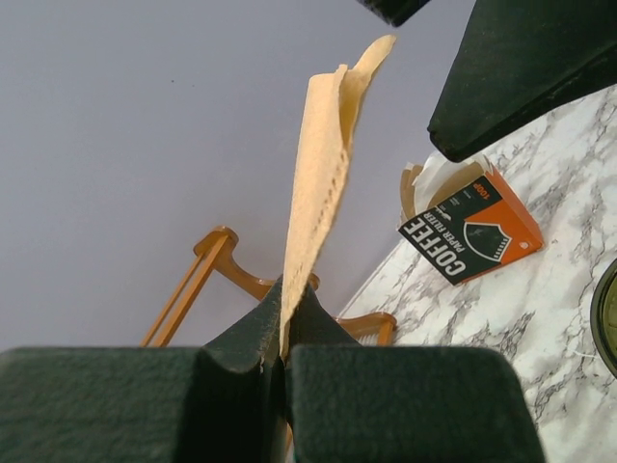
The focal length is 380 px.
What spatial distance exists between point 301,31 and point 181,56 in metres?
0.200

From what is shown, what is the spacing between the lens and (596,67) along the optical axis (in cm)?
8.6

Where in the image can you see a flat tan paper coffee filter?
(323, 164)

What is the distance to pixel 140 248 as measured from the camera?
0.622 metres

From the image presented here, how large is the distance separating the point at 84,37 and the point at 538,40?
63.0 centimetres

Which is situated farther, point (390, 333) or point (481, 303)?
point (390, 333)

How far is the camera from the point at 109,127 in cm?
56.9

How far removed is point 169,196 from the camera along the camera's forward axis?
618 millimetres

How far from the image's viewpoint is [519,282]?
1.572ft

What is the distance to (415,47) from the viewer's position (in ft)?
2.282

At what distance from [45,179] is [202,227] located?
23.9 centimetres

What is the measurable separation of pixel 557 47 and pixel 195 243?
61.7 cm

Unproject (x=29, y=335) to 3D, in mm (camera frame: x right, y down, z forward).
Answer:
(-453, 159, 600)

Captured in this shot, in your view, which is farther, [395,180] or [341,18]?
[395,180]

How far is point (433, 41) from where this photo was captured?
2.311 feet

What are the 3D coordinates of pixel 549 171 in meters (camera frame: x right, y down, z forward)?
(0.358, -0.098, 0.564)

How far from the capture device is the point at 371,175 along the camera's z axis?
721mm

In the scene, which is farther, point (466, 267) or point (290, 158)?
point (290, 158)
